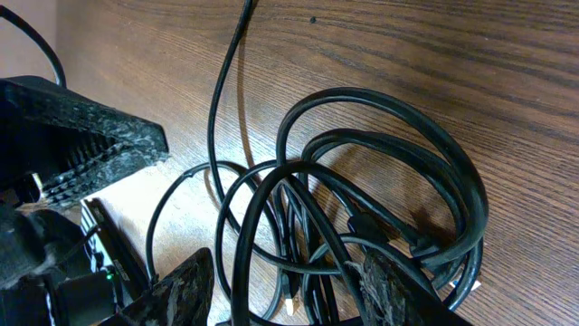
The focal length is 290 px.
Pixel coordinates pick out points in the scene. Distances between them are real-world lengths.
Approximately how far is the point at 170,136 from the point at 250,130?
13.8 centimetres

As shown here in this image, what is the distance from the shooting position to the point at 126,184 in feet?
1.407

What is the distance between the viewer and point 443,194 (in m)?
0.136

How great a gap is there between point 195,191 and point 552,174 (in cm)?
27.3

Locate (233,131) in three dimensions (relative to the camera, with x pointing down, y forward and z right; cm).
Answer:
(-2.6, 25.4, -4.6)

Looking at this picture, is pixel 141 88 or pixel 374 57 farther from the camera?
pixel 141 88

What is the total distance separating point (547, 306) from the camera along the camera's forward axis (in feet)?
0.397

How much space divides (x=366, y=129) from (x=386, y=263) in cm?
10.3

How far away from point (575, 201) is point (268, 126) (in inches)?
6.86

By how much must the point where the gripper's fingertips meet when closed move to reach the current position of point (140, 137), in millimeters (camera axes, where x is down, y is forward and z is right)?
(-46, 38, -66)

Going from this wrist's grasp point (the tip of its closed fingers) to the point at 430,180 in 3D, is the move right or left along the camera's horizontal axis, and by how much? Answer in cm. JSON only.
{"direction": "right", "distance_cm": 6.9}

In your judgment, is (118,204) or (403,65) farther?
(118,204)

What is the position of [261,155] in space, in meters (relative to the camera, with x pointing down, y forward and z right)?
(-0.005, 0.232, -0.020)

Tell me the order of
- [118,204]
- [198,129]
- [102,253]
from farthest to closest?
[118,204], [102,253], [198,129]

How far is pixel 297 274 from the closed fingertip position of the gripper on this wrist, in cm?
12.3

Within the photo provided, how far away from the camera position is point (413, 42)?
15.1cm

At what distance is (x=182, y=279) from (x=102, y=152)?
99 millimetres

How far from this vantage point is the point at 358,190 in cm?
16.1

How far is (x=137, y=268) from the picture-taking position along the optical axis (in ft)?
1.346

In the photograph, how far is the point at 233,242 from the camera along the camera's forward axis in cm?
26.3

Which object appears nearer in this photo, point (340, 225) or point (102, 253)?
point (340, 225)

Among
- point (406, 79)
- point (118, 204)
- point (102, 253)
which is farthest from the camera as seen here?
point (118, 204)

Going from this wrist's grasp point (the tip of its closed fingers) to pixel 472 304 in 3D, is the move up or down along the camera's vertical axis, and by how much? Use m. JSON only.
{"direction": "down", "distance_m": 0.034}

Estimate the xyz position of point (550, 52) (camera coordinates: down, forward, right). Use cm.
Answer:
(-4.3, 11.6, 10.5)

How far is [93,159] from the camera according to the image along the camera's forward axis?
14.1 centimetres

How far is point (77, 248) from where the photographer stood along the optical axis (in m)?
0.456

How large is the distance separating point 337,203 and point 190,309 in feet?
0.417
